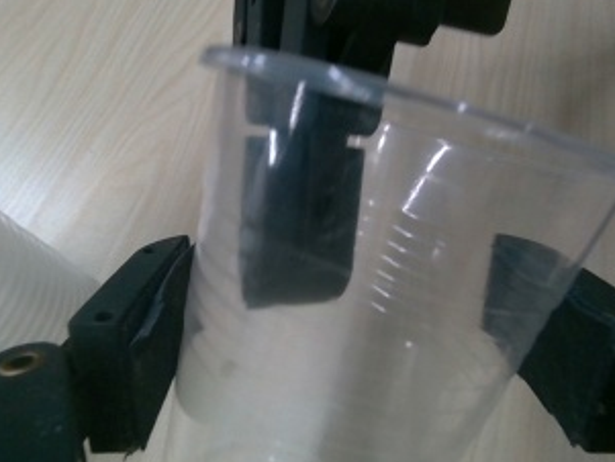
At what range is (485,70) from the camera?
0.760ft

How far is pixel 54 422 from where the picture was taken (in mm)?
53

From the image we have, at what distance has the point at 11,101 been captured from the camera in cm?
30.1

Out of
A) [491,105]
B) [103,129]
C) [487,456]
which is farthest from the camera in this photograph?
[103,129]

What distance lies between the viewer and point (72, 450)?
4.9cm

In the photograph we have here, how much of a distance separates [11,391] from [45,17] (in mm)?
395

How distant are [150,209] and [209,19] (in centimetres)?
15.8

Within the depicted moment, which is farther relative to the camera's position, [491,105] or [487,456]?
[491,105]

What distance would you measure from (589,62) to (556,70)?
1.6 centimetres

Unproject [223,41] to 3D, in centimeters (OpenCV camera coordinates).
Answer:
(-5.5, -12.3, 28.8)

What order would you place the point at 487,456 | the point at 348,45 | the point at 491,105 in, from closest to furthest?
the point at 348,45
the point at 487,456
the point at 491,105

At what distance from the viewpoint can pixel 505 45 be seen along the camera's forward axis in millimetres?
238

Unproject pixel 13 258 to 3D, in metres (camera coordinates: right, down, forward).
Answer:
(-0.104, 0.010, 0.153)

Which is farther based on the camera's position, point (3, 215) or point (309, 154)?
point (3, 215)

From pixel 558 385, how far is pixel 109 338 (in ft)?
0.252

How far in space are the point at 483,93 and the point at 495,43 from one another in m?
0.038

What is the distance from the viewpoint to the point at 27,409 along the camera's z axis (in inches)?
2.13

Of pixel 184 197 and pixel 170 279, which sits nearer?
pixel 170 279

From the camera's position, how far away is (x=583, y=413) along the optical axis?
7.4cm

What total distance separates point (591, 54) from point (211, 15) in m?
0.234

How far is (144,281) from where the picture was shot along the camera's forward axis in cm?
7.7

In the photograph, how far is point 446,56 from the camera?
24.2cm

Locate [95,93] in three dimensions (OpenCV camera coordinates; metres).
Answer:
(-0.140, -0.090, 0.287)
